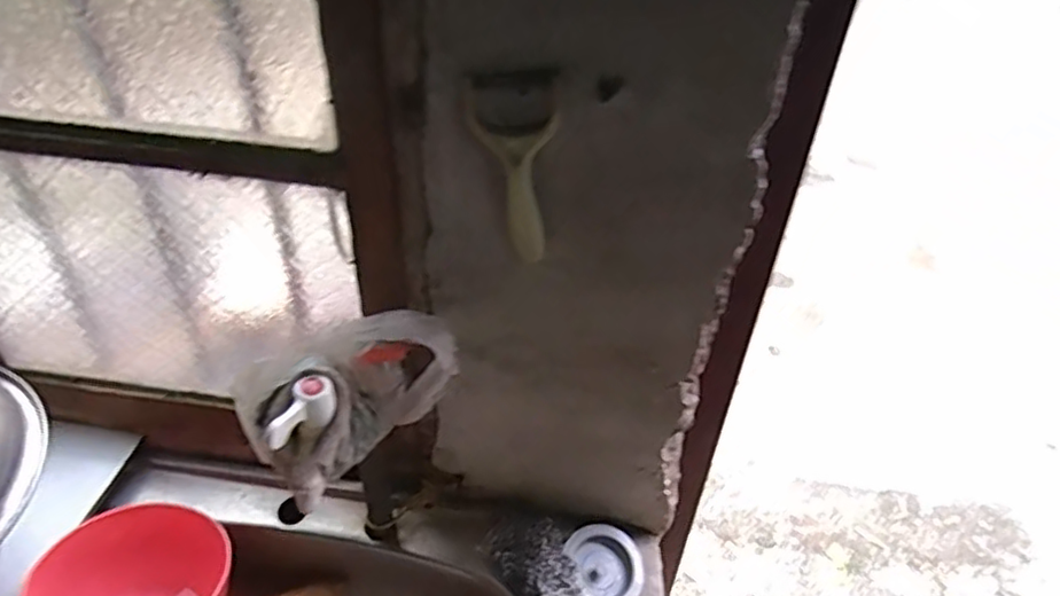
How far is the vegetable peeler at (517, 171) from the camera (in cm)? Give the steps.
Edges: (522, 69), (522, 260)
Real size: about 12.9 cm
Size in pixels = 260 - 69 = 191 px
Focal length: about 700 px
Distance = focal length * real size / size in pixels = 700 * 12.9 / 191 = 47.3 cm
